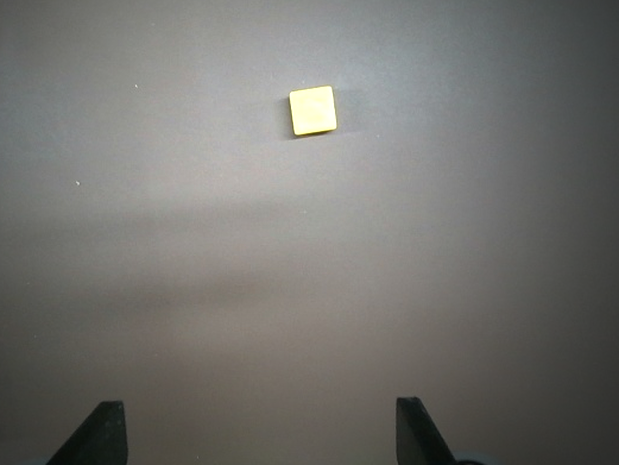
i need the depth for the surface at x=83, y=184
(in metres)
0.605 metres

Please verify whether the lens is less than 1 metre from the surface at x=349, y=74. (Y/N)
Y

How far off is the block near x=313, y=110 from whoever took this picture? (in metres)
0.549 metres

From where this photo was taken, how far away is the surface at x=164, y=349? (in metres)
0.654 metres

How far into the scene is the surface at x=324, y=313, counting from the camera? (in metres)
0.643 metres

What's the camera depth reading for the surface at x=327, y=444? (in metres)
0.686 metres

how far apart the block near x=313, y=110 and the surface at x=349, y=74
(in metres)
0.075 metres

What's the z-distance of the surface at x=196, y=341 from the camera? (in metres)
0.651 metres

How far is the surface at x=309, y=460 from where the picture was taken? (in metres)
0.692 metres

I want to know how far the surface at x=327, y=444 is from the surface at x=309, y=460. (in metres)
0.040 metres

